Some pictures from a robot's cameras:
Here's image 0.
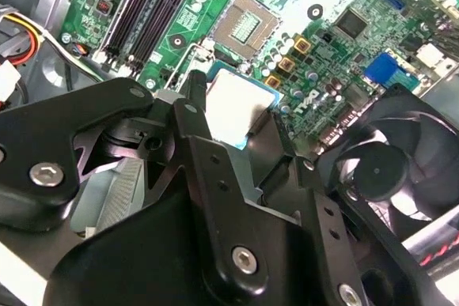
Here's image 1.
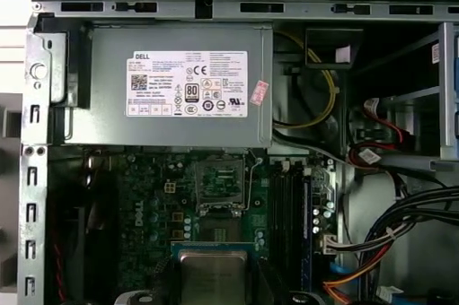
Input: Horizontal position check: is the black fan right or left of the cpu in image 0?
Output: right
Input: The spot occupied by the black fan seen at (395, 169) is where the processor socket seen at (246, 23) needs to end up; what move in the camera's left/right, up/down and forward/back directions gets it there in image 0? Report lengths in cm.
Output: right by 8.0, then down by 10.2, then back by 5.4
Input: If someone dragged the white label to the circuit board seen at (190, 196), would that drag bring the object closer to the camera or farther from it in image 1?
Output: farther
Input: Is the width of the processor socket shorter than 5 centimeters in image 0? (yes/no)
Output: Yes.
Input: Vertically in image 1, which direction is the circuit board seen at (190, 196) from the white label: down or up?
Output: down
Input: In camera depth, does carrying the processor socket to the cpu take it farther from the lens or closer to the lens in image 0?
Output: closer
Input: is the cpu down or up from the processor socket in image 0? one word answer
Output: down
